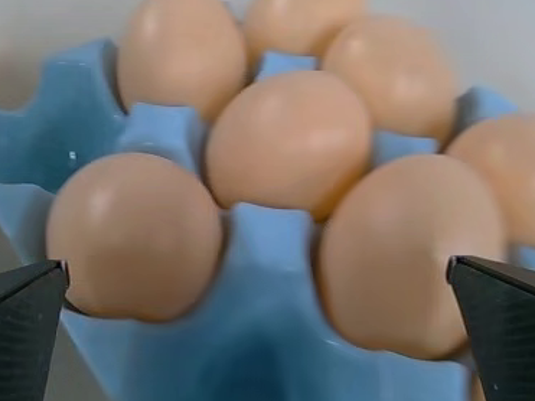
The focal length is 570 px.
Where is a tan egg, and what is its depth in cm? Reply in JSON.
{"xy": [418, 211], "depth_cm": 12.1}
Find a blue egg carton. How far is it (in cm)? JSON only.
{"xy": [245, 394], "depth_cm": 12.7}
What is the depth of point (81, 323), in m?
0.115
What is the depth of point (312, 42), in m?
0.181
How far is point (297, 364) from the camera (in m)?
0.126
